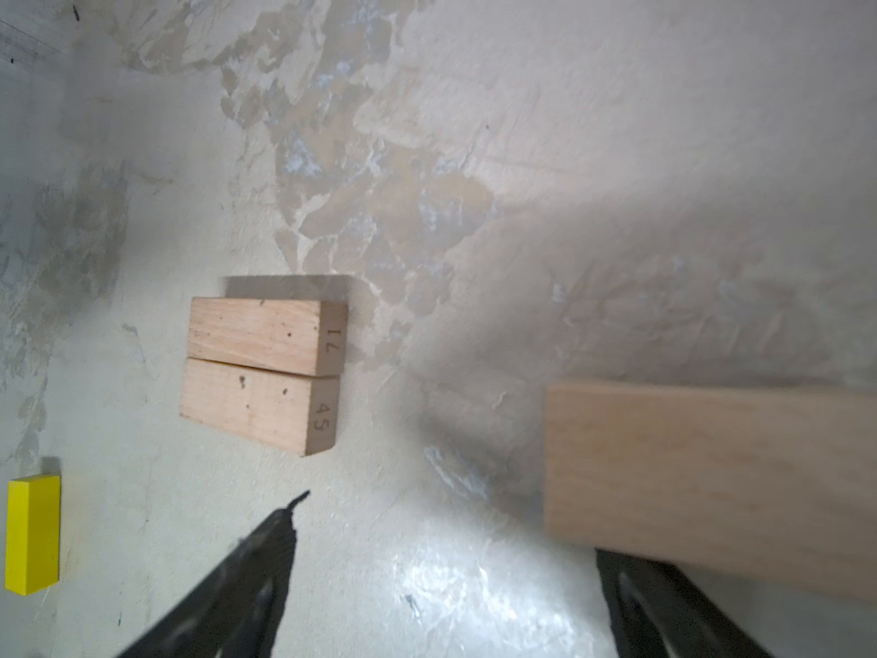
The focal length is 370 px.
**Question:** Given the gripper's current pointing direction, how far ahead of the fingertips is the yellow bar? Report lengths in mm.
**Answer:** 93

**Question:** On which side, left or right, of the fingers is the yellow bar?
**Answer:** left

